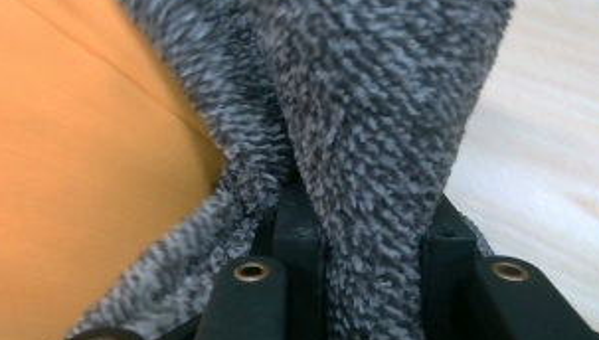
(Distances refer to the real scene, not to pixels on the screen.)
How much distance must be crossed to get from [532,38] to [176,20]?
6.74 inches

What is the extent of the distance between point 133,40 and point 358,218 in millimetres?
77

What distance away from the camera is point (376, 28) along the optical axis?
70mm

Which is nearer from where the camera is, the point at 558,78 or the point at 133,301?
the point at 133,301

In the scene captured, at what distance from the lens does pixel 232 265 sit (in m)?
0.074

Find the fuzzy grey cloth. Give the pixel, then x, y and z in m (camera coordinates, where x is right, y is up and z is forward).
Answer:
(374, 87), at (0.013, 0.014, 0.071)

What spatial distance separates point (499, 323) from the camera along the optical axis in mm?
59

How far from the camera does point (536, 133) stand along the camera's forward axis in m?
0.174

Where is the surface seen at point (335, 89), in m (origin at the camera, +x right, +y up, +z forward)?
(0.006, 0.014, 0.073)

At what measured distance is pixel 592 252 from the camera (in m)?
0.152

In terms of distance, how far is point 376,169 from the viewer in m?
0.074

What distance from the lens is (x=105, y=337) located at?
6.2cm

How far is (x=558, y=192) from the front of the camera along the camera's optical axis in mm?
163

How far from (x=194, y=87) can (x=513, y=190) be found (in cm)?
13.0

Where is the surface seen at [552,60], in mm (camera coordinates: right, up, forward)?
(115, 50, 189)

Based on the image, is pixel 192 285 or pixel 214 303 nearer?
pixel 214 303

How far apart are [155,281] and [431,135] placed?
6.3 centimetres
